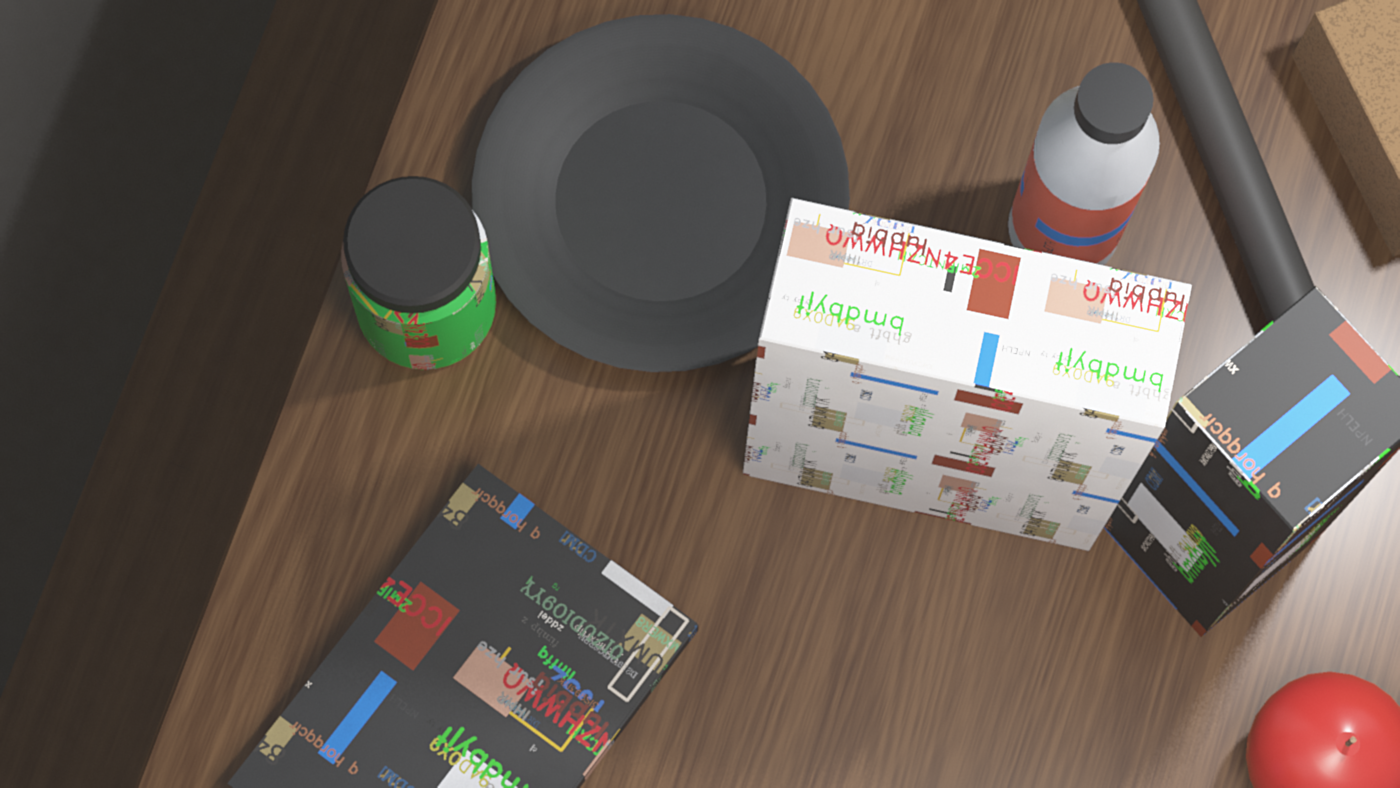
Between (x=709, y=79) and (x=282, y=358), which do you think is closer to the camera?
(x=709, y=79)

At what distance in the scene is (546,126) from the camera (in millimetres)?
1406

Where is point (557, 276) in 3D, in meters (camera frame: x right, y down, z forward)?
(-0.062, -0.052, 1.388)

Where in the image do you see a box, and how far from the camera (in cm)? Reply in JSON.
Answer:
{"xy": [959, 375], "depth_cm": 117.2}

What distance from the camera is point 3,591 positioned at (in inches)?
74.73

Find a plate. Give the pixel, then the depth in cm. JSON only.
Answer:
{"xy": [651, 188], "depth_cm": 140.6}

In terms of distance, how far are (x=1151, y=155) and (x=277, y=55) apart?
0.928 metres

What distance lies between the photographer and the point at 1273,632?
1361 millimetres

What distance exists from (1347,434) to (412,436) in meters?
0.418

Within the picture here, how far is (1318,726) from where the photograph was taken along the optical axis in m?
1.287

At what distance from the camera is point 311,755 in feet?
4.350

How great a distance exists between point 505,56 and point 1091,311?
361mm

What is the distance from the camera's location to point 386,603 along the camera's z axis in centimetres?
134.4

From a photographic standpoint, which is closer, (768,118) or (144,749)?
(768,118)

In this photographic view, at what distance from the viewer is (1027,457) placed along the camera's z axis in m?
1.248

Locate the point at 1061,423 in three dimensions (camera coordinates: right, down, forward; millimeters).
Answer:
(136, 11, 1193)

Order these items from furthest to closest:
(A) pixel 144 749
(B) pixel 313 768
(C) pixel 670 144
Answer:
(A) pixel 144 749 > (C) pixel 670 144 > (B) pixel 313 768

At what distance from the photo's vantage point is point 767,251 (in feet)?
4.579

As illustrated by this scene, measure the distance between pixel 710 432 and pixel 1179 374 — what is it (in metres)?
0.208
